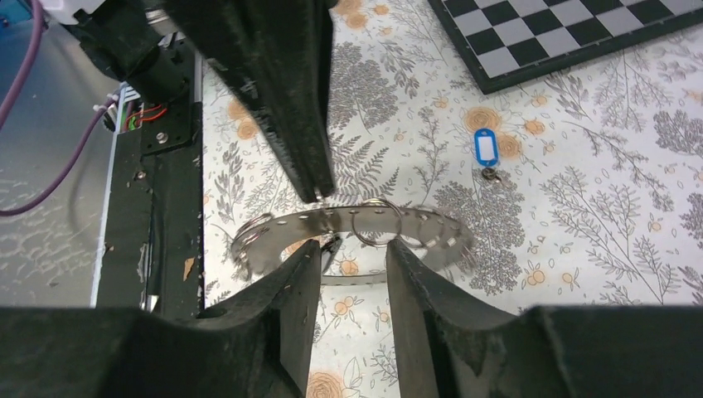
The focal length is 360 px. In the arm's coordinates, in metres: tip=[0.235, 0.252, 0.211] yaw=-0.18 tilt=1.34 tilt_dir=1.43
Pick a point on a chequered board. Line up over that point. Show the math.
Chequered board: at (521, 39)
Spot straight below the gripper: (391, 319)
Error right in the picture: about 0.169 m
Error up in the picture: about 0.305 m
Picture right, in the arm's axes = (cos(yaw), sin(yaw)) = (cos(-0.18), sin(-0.18)) = (0.984, -0.179)
Picture up, in the arm's axes = (-sin(yaw), cos(yaw)) = (0.179, 0.984)
Move = error right * picture right + error up * picture up = 0.169 * (0.984, -0.179) + 0.305 * (0.179, 0.984) = (0.221, 0.270) m
New position = tip + move = (0.235, 0.252) + (0.221, 0.270) = (0.456, 0.522) m
Distance to move = sqrt(0.221^2 + 0.270^2) = 0.349 m
Lined up already (within 0.02 m)? 0.349 >= 0.02, so no
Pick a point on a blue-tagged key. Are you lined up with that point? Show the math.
Blue-tagged key: at (484, 137)
Spot straight below the gripper: (391, 319)
Error right in the picture: about 0.111 m
Error up in the picture: about 0.187 m
Picture right, in the arm's axes = (cos(yaw), sin(yaw)) = (cos(-0.18), sin(-0.18)) = (0.984, -0.179)
Picture up, in the arm's axes = (-sin(yaw), cos(yaw)) = (0.179, 0.984)
Move = error right * picture right + error up * picture up = 0.111 * (0.984, -0.179) + 0.187 * (0.179, 0.984) = (0.143, 0.164) m
New position = tip + move = (0.235, 0.252) + (0.143, 0.164) = (0.378, 0.416) m
Distance to move = sqrt(0.143^2 + 0.164^2) = 0.218 m
Lined up (within 0.02 m)? 0.218 >= 0.02, so no
